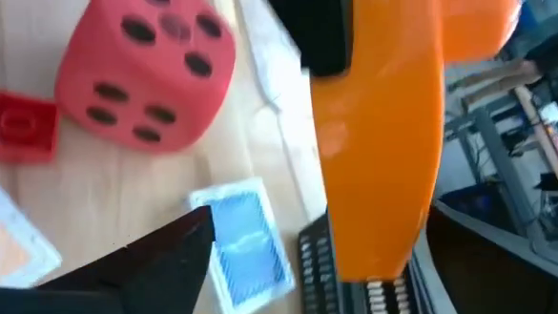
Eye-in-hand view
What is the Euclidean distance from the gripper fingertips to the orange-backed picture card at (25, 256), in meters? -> 0.145 m
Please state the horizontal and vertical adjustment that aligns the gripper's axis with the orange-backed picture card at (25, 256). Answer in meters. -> 0.139 m left, 0.034 m down
